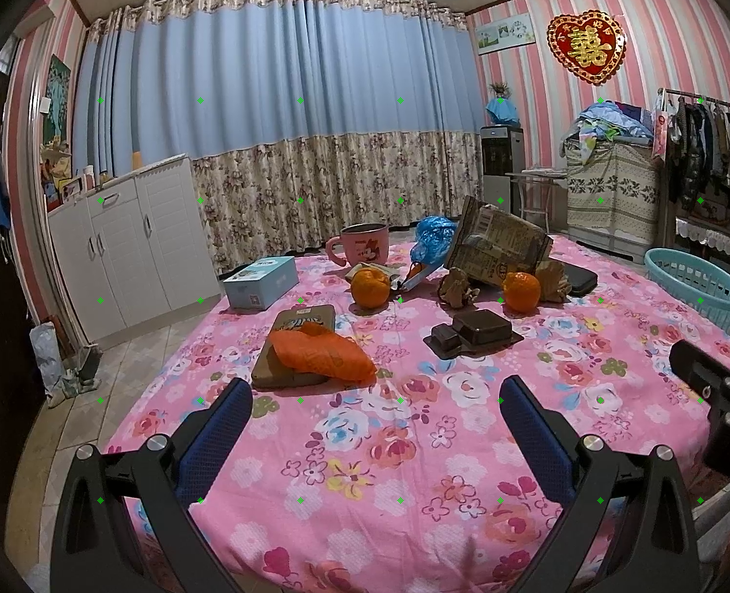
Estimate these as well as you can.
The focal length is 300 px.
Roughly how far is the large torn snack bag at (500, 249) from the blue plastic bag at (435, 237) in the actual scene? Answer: 0.086 metres
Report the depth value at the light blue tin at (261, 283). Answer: 0.400 metres
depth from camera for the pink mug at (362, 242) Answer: 0.468 metres
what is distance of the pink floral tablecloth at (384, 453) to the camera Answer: 0.174 metres
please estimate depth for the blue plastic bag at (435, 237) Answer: 0.377 metres
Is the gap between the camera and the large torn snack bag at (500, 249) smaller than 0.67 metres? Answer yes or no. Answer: Yes
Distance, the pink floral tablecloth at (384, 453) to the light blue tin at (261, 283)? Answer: 0.299 metres
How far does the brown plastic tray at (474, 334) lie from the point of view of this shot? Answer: 0.256 metres
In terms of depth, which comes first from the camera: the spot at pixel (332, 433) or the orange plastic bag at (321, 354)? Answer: The spot at pixel (332, 433)
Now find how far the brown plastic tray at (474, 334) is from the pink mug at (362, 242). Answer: 0.264 metres
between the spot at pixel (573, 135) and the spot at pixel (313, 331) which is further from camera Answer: The spot at pixel (573, 135)
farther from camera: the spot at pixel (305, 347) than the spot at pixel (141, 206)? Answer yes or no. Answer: No
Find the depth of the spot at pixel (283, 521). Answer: 0.131 metres
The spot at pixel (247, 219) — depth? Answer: 2.162 metres
